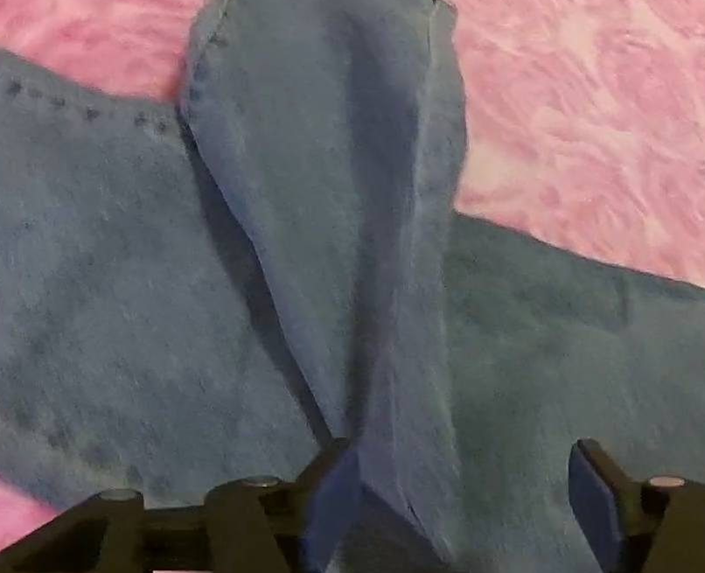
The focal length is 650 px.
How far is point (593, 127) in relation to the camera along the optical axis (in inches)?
16.53

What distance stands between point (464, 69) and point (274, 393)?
253 mm

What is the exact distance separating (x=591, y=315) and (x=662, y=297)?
46 mm

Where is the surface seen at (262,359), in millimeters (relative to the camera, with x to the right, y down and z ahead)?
(-35, 28, 254)

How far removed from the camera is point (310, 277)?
0.878ft

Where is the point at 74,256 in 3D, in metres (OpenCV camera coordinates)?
(-0.112, -0.012, 0.246)

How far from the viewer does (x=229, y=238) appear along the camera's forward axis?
0.894ft

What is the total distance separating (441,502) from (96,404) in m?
0.13

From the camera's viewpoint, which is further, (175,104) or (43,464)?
(175,104)

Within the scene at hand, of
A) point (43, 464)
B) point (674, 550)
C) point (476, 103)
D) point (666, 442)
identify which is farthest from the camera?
point (476, 103)

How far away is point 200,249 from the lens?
266 mm

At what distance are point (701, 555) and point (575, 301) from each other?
250mm

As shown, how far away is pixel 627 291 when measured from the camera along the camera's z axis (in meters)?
0.32

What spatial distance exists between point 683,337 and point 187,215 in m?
0.25

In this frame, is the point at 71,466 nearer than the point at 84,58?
Yes

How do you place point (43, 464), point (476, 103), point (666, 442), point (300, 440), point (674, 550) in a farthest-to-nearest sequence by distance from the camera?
point (476, 103) → point (666, 442) → point (300, 440) → point (43, 464) → point (674, 550)

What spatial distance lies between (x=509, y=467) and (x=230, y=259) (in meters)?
0.14

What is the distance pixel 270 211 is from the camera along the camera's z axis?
0.890ft

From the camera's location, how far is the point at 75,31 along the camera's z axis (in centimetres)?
30.9

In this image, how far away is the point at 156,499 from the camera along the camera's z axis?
216mm

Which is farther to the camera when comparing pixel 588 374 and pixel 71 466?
pixel 588 374

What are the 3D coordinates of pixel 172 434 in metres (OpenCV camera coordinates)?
(-0.067, 0.053, 0.229)

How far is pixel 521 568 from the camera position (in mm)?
236
